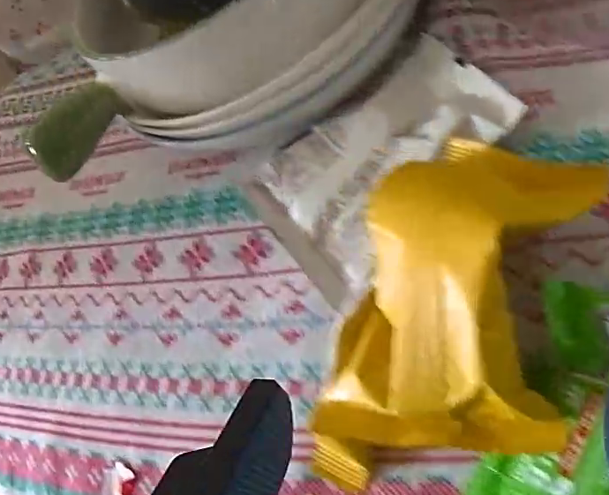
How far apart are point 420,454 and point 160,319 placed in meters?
0.128

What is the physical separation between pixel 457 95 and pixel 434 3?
56 mm

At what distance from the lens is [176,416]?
25.3cm

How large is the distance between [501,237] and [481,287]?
14mm

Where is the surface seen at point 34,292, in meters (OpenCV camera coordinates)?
(-0.142, 0.024, 0.325)

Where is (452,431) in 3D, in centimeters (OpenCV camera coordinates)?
(4.0, 5.2, 17.9)

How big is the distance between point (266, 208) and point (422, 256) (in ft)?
0.377

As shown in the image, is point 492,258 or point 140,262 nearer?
point 492,258

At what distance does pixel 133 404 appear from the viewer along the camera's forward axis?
0.265 metres

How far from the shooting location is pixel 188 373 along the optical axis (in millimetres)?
260

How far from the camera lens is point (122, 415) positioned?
0.872 feet

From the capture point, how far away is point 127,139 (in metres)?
0.344

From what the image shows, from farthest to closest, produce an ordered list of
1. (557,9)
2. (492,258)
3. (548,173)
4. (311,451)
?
(557,9), (311,451), (548,173), (492,258)

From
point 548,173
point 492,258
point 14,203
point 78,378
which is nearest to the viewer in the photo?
point 492,258

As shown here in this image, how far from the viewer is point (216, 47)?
232 millimetres

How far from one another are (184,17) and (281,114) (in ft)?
0.196

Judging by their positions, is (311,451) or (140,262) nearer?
(311,451)

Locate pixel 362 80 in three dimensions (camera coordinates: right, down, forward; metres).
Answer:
(0.024, -0.071, 0.276)

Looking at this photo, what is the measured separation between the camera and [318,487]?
0.215 metres

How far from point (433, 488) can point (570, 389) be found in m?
0.055

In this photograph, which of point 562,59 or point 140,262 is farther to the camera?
point 140,262

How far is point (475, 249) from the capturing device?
0.537 ft

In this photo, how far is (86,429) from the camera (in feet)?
0.889
